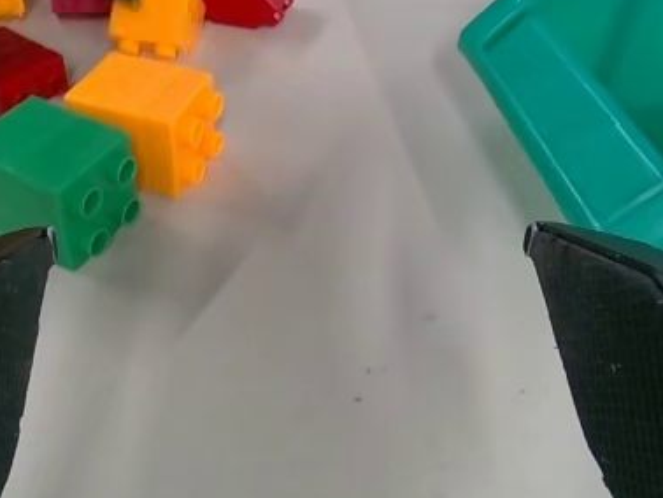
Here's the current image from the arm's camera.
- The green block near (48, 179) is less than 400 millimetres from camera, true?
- yep
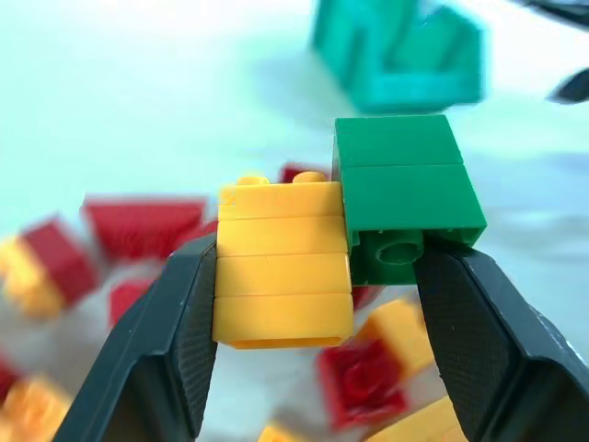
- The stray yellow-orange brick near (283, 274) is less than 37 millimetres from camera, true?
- nope
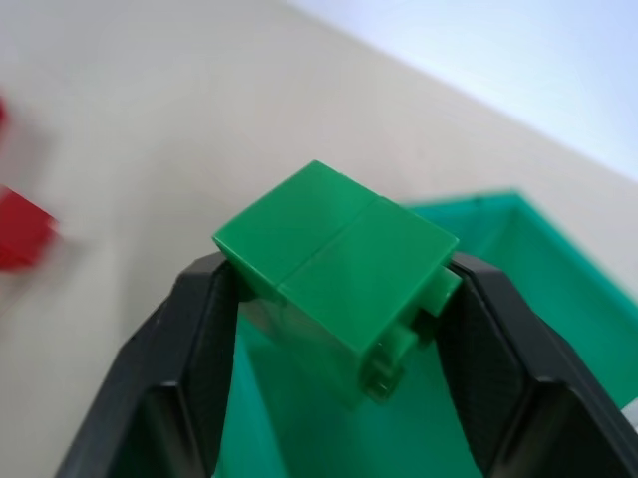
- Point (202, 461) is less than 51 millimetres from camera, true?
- nope
